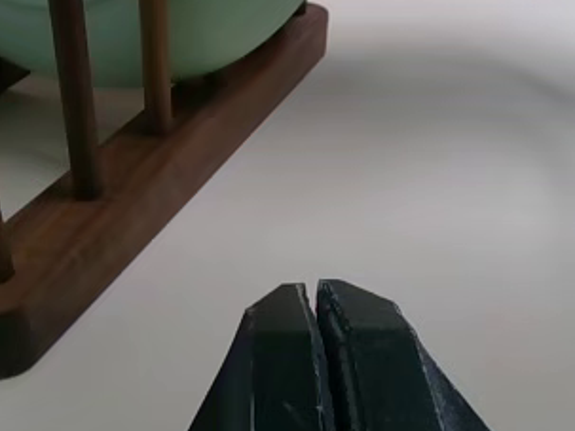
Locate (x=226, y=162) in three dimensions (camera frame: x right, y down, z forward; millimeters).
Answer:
(-20, -17, 247)

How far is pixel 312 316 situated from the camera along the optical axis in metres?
0.085

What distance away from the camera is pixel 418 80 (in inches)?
11.93

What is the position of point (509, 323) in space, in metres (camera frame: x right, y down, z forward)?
(0.056, 0.027, 0.191)

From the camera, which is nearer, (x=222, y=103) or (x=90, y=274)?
(x=90, y=274)

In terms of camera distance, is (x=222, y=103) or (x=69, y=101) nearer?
(x=69, y=101)

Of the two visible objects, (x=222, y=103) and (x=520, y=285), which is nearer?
(x=520, y=285)

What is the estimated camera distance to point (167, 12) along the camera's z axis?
203 mm

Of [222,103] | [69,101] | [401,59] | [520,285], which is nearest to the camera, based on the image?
[69,101]

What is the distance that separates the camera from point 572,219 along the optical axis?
23.1cm

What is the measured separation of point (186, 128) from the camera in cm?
22.6

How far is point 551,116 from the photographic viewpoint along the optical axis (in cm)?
28.5

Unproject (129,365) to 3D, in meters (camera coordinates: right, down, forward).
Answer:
(-0.037, 0.035, 0.172)

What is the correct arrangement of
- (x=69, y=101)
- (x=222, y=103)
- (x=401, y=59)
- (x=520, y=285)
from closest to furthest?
(x=69, y=101)
(x=520, y=285)
(x=222, y=103)
(x=401, y=59)

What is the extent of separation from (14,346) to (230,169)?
101 mm

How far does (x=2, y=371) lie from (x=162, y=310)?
4.2 centimetres

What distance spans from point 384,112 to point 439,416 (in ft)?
0.716

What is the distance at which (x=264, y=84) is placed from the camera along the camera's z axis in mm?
267

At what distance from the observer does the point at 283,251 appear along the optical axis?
8.29 inches

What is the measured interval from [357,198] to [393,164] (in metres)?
0.024

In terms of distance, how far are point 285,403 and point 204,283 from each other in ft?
0.427

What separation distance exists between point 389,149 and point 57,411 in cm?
14.6

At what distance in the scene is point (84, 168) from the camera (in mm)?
187
